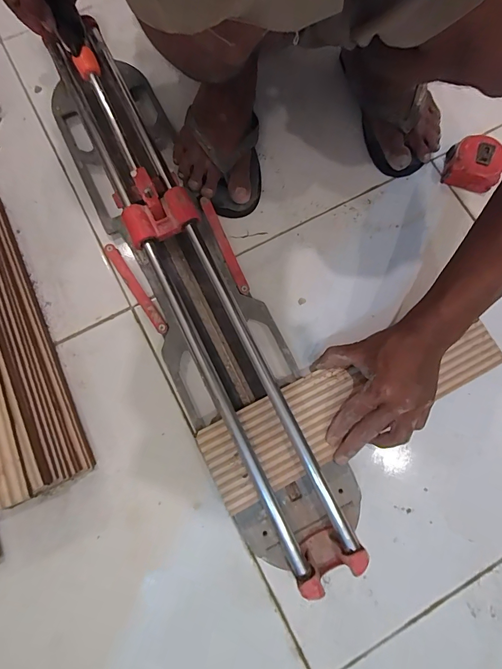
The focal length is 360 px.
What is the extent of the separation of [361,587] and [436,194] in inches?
21.25

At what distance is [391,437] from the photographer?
42.0 centimetres

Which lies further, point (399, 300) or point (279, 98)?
point (279, 98)

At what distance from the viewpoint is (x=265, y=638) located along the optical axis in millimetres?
437

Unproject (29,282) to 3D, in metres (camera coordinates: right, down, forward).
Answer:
(-0.297, -0.071, 0.482)

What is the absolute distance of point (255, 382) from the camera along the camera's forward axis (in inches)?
18.05

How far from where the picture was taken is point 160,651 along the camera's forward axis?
16.99 inches

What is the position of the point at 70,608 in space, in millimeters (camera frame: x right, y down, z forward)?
(-206, 312, 431)

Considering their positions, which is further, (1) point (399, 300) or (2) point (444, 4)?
(1) point (399, 300)

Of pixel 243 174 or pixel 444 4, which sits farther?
pixel 243 174

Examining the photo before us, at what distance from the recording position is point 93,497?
45.0 centimetres

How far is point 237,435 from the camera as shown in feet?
1.28

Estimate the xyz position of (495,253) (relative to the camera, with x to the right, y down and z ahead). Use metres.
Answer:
(0.233, -0.079, 0.343)

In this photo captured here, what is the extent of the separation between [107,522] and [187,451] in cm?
12.3

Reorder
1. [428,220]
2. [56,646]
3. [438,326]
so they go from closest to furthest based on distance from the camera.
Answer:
[438,326]
[56,646]
[428,220]

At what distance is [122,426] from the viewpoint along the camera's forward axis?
0.47m

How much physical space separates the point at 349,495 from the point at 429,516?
114 millimetres

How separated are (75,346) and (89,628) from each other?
32.5cm

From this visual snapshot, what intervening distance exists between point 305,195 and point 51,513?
0.53 metres

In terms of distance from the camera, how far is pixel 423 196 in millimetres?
537

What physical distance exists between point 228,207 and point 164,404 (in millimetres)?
283

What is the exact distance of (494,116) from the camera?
56.0 cm

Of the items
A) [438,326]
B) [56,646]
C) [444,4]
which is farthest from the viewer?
[56,646]
